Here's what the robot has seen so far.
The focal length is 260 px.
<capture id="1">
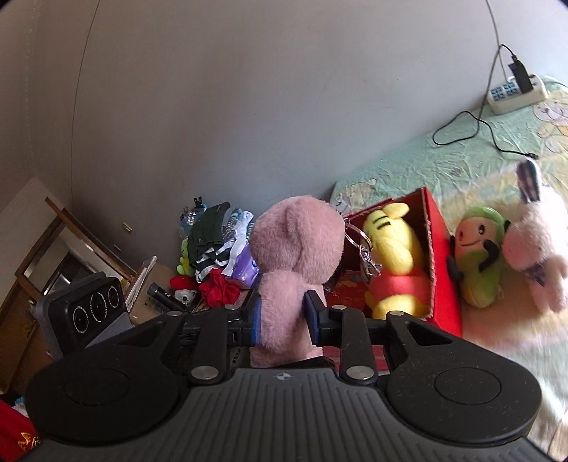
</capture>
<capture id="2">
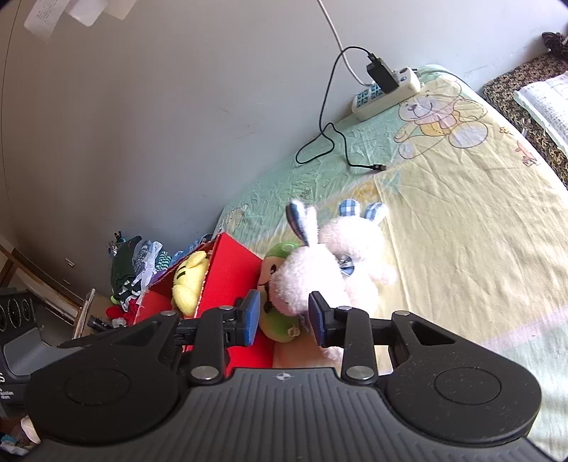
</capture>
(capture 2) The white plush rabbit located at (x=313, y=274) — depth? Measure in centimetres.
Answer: approximately 23.4 cm
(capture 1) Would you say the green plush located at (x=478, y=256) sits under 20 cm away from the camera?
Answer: no
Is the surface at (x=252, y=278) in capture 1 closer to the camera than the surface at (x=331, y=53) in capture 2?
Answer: no
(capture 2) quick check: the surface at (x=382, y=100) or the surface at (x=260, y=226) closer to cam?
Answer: the surface at (x=382, y=100)
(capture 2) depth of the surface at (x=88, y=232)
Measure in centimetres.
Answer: approximately 114.5 cm
